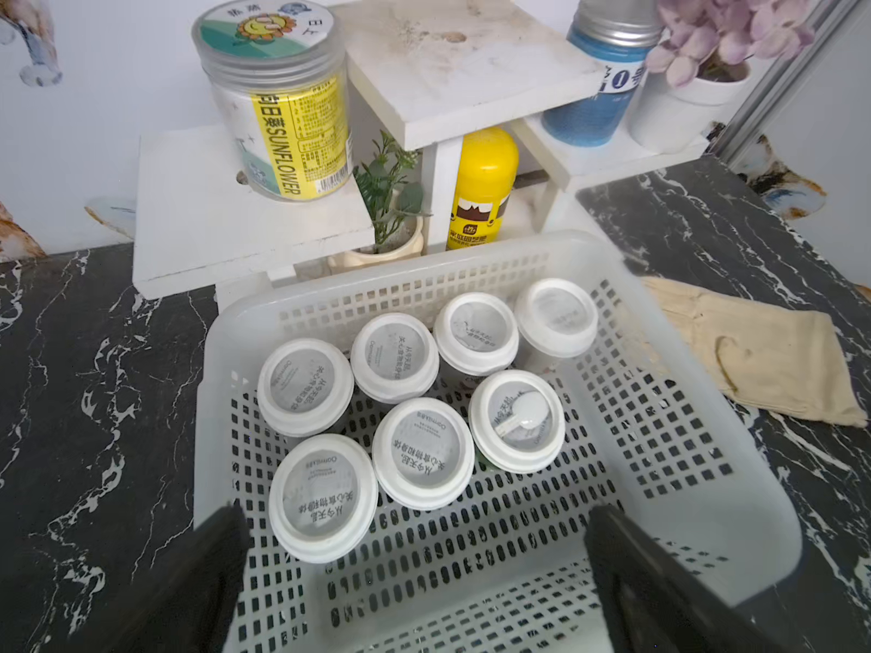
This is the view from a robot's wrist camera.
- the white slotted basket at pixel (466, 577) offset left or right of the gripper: Right: 4 centimetres.
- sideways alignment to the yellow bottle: Right: 6 centimetres.
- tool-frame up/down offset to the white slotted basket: Down: 20 centimetres.
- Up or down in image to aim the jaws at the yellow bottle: Up.
